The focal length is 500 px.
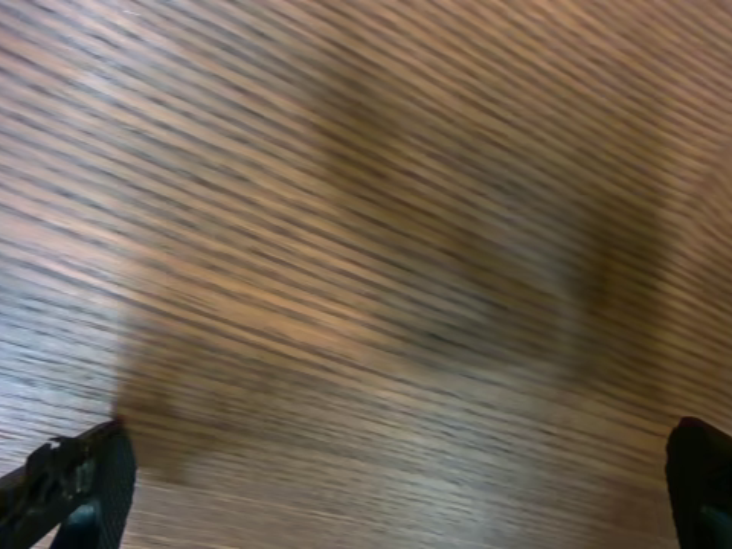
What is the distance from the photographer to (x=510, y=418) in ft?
0.38

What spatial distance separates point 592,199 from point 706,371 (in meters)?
0.06

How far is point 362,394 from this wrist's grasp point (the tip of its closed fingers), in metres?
0.02

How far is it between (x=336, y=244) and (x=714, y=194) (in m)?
0.08

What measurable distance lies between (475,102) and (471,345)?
50 millimetres

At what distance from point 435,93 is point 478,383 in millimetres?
63

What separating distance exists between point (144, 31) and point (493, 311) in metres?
0.08

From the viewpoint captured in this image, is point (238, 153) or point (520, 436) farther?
point (520, 436)

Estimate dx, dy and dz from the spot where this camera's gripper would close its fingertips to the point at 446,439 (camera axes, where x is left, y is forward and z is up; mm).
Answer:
(-11, 20, -5)

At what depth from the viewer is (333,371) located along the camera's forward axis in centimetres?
10.5

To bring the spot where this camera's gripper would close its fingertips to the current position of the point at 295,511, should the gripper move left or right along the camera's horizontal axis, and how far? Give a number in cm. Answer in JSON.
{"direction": "left", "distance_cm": 2.5}

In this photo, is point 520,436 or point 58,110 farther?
point 520,436

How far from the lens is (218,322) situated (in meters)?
0.10

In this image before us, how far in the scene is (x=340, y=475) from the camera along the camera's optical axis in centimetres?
11.5

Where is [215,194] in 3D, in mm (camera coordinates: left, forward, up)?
(27, 91, 14)

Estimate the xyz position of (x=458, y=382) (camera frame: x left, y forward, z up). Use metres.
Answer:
(-0.021, 0.110, -0.024)

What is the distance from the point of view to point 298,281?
98mm

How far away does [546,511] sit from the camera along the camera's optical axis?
0.413ft

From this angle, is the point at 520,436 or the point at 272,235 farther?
the point at 520,436

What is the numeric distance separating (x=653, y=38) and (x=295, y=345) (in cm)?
9.2

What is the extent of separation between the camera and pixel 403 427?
0.11 metres

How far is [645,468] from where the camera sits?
0.409 ft

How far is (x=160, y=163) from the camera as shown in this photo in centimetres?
8.9

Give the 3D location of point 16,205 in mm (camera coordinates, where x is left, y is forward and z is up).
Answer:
(59, 89, 12)

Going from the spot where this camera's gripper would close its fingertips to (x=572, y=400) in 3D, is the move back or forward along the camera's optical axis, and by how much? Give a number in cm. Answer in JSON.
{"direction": "forward", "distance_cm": 2.0}
